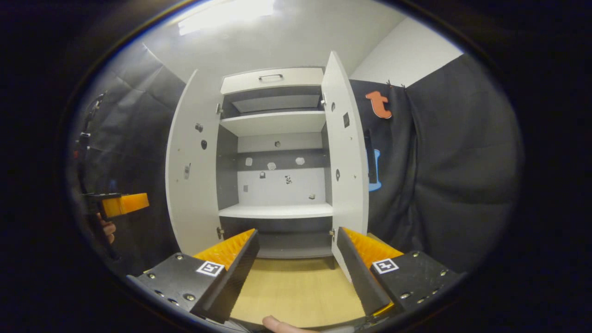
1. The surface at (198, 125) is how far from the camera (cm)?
43.8 cm
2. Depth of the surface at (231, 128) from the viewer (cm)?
69.6 cm
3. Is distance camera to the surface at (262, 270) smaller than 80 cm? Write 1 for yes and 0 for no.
1
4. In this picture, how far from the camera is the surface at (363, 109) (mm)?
960 mm
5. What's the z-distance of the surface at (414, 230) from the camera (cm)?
78.6 cm
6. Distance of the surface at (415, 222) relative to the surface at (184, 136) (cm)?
147.1 cm
